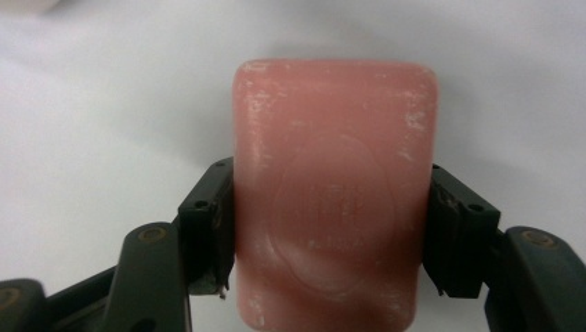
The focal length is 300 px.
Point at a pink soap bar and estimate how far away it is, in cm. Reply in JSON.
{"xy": [335, 116], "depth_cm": 6.5}
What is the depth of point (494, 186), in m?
0.117
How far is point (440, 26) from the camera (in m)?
0.106
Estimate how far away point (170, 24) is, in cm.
10.6
